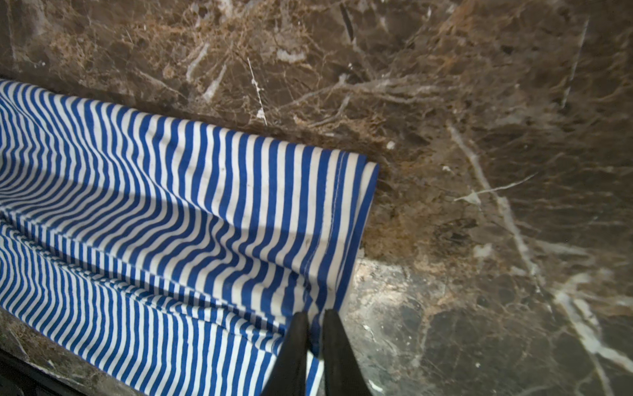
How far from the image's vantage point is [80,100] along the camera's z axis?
14.6cm

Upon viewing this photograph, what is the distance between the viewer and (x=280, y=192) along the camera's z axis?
12.7cm

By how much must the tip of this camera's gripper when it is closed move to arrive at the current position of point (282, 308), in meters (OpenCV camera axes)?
(-0.020, 0.009, 0.031)

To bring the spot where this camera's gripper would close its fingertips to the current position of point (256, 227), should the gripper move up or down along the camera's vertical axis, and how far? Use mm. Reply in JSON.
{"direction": "up", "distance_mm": 33}

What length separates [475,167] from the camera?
10.6cm

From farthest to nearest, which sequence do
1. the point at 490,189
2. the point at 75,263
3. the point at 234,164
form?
the point at 75,263 > the point at 234,164 > the point at 490,189

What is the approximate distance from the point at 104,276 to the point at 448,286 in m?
0.255

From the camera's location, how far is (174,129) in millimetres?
135

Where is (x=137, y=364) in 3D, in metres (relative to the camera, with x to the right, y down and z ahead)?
(-0.151, 0.131, 0.186)

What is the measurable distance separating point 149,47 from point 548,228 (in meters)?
0.236

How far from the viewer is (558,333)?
0.365 ft

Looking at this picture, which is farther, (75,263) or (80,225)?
(75,263)

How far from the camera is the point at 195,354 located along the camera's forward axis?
0.554 feet

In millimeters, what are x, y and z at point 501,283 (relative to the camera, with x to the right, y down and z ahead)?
(95, 42, 113)

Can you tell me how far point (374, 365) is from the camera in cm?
14.0

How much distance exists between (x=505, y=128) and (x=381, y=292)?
0.099 metres

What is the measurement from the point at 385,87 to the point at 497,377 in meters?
0.159

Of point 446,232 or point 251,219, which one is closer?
point 446,232

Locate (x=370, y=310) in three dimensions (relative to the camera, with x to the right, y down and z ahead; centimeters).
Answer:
(3.3, 6.4, 13.4)

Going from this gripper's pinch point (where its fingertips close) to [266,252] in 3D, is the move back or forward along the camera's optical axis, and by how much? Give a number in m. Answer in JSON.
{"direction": "forward", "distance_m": 0.039}

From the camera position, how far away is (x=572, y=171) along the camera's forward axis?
98 millimetres

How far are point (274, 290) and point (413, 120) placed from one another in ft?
0.376

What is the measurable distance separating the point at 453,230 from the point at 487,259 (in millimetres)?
21

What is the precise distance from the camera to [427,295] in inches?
4.87

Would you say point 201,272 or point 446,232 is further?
point 201,272

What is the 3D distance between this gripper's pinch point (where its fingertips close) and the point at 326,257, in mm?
34

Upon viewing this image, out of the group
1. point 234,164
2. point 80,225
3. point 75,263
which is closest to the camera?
point 234,164
